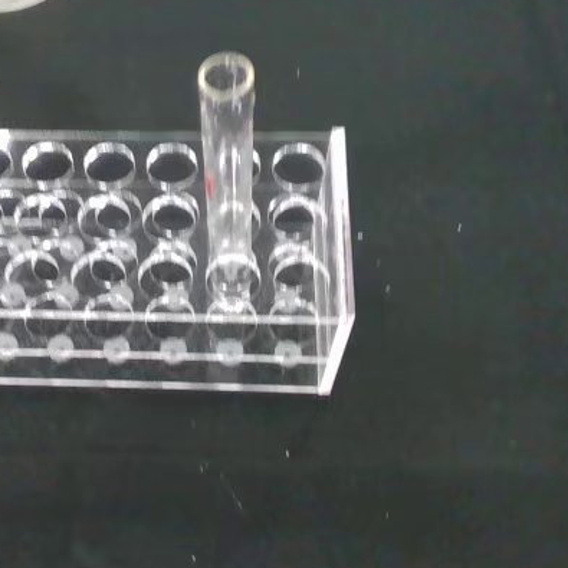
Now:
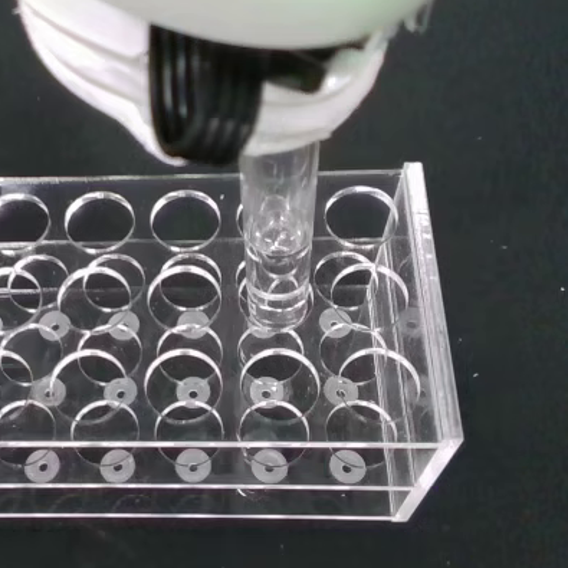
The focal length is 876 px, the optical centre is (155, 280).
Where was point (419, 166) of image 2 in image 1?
[342, 129]
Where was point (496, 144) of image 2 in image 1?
[420, 117]
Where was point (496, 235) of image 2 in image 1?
[414, 187]
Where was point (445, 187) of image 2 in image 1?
[377, 150]
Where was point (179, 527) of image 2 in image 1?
[161, 393]
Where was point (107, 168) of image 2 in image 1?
[114, 128]
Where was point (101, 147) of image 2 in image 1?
[110, 111]
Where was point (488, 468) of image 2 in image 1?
[391, 356]
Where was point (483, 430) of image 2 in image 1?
[391, 330]
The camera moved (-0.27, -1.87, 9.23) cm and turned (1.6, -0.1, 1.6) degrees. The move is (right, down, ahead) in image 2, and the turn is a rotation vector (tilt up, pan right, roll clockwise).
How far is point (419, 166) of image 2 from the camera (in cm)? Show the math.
Match in image 1: (342, 129)
Lens distortion: small
Without the rotation = (342, 129) rotated by (-1.6, 0.1, -1.6) degrees = (339, 149)
Shift in x = 339 - 419 = -80 px
Pixels from centre = 339 - 155 = 184 px
Depth = (focal length × move right - pixels from centre × move ahead) / shift = (876 × (-0.27) - 184 × 9.23) / (-80) = (-236.52 - 1698.32) / (-80) = -1934.84 / (-80) = 24.2 cm
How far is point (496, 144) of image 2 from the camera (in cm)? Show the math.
Match in image 1: (420, 117)
Lens distortion: small
Without the rotation = (420, 117) rotated by (-1.6, 0.1, -1.6) degrees = (416, 135)
Shift in x = 416 - 496 = -80 px
Pixels from centre = 416 - 155 = 261 px
Depth = (focal length × move right - pixels from centre × move ahead) / shift = (876 × (-0.27) - 261 × 9.23) / (-80) = (-236.52 - 2409.03) / (-80) = -2645.55 / (-80) = 33.1 cm
